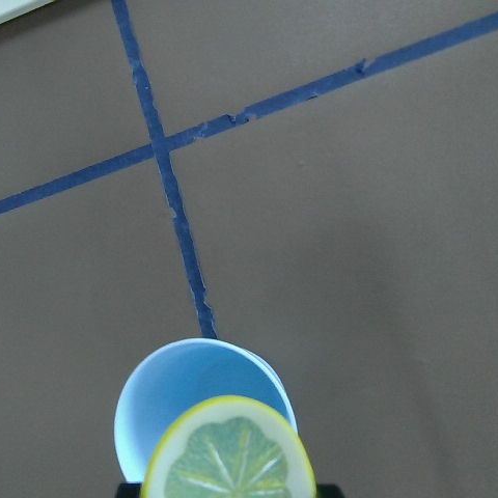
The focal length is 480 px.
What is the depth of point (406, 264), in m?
0.261
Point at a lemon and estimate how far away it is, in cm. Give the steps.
Location: (230, 448)
Edges: (157, 446), (303, 446)
Span in the image = 303 - 157 = 146 px
Physical span: about 3.9 cm
Distance = focal length * physical span / span in the image = 480 * 3.9 / 146 = 12.8 cm
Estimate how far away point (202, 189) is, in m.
0.296
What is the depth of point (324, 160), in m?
0.279
